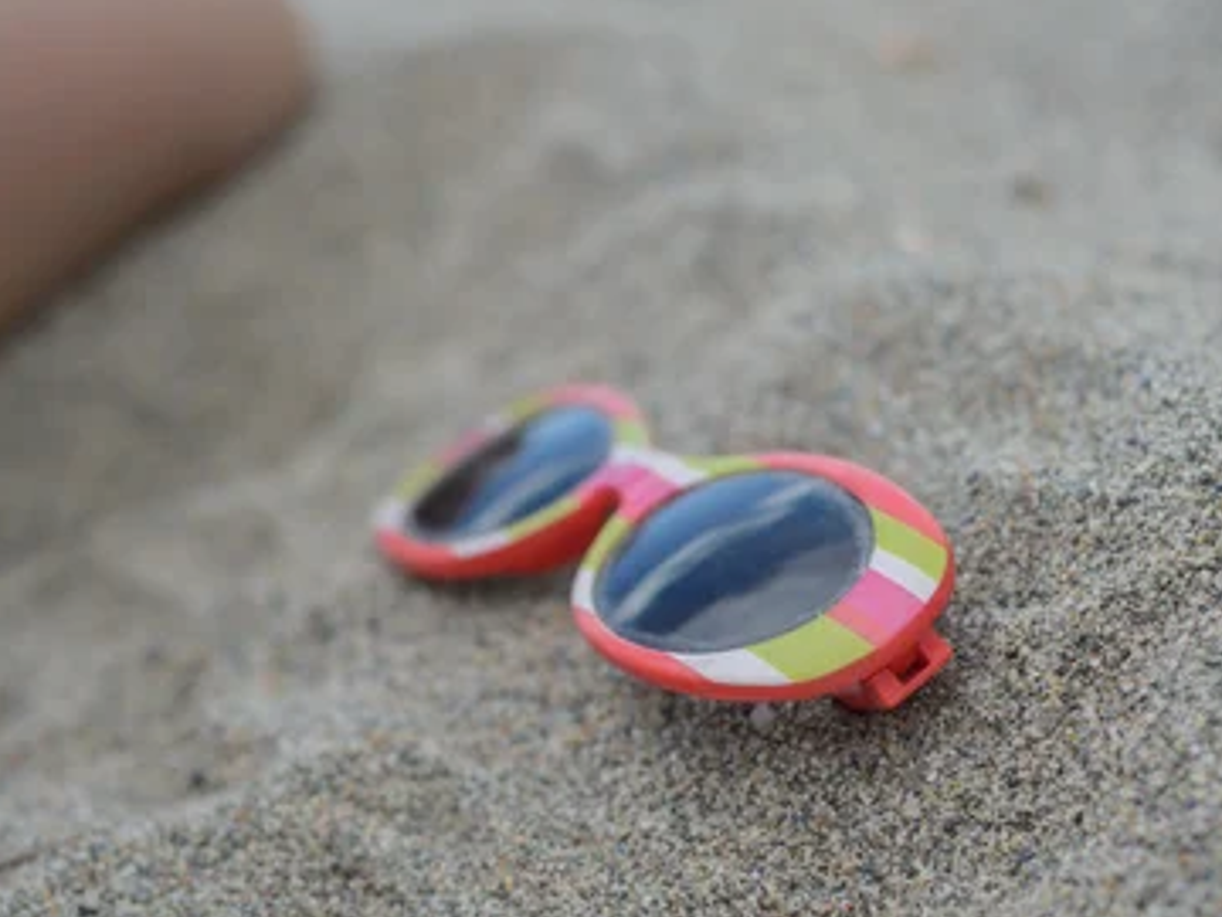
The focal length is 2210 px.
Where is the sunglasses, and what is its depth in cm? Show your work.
Location: (687, 555)
Opposite edges: (415, 473), (952, 650)
Size in pixels = sqrt((952 - 415)^2 + (650 - 473)^2) = 565 px
Physical size: about 9.5 cm
Depth = focal length * physical size / size in pixels = 2210 * 9.5 / 565 = 37.2 cm
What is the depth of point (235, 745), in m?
0.40
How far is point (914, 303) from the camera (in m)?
0.43
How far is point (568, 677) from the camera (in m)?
0.40
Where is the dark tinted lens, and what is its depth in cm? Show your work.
Location: (734, 562)
Opposite edges: (599, 609), (867, 517)
Size in pixels = sqrt((867 - 599)^2 + (609 - 517)^2) = 283 px
Physical size: about 4.7 cm
Depth = focal length * physical size / size in pixels = 2210 * 4.7 / 283 = 36.7 cm
